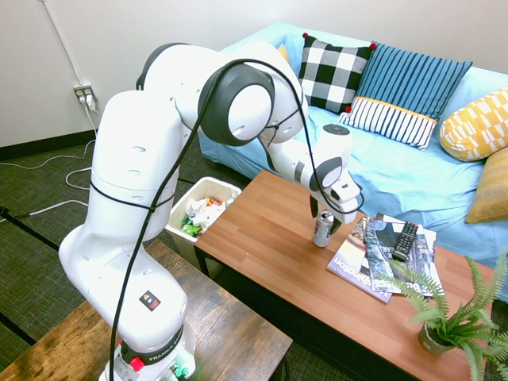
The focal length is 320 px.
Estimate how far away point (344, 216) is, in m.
0.844
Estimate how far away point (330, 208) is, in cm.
89.7
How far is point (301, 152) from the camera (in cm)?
75.6
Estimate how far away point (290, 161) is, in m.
0.762
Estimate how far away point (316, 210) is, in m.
1.003
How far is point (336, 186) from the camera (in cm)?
82.4
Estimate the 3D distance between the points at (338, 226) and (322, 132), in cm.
31.4
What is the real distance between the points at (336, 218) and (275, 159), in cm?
26.9
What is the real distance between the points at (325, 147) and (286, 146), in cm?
9.5
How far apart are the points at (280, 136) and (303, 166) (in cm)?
19.5
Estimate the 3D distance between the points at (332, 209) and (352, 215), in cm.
6.0
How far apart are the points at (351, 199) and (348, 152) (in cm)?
13.3
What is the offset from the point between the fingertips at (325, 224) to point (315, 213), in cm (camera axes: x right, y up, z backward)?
-2.7, 3.2, -1.3
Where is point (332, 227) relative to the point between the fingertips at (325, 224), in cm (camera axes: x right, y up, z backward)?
1.0, -0.3, 6.0
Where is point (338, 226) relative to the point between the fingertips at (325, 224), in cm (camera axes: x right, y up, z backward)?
2.7, -0.1, 6.0
